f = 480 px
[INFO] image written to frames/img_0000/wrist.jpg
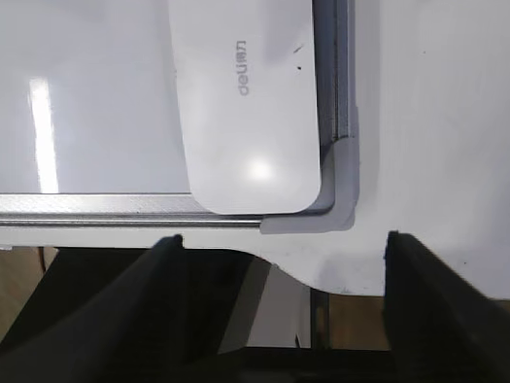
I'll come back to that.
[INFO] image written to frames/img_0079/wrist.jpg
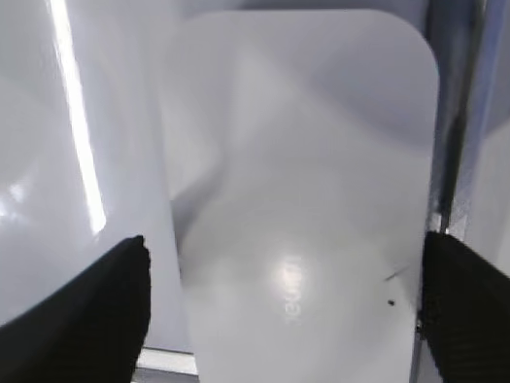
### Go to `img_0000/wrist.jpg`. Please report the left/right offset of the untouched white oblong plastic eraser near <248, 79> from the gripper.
Left: 1.3 cm.

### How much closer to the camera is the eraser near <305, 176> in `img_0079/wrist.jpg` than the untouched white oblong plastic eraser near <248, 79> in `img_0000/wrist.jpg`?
9.7 cm.

